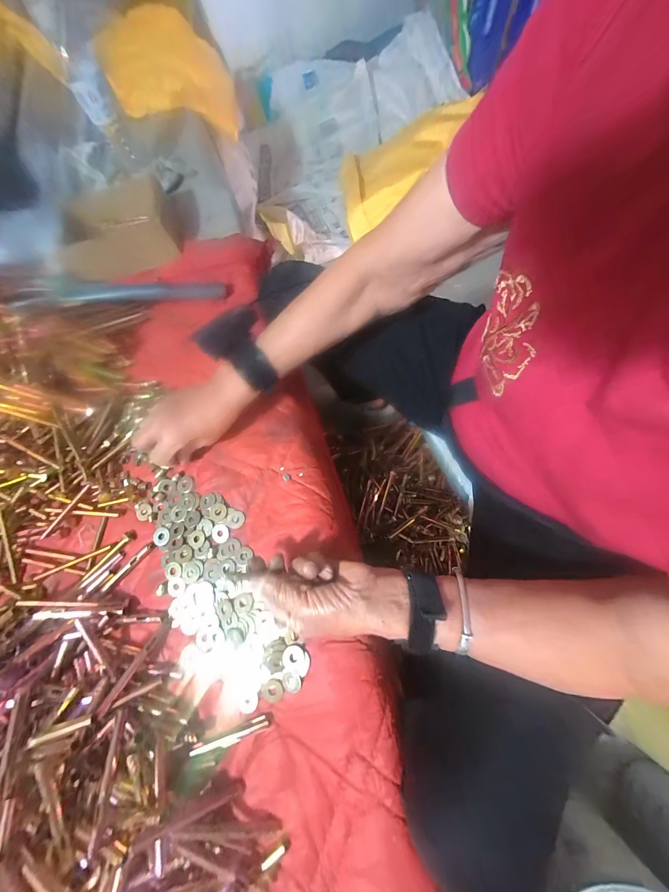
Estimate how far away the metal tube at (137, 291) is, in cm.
46.9
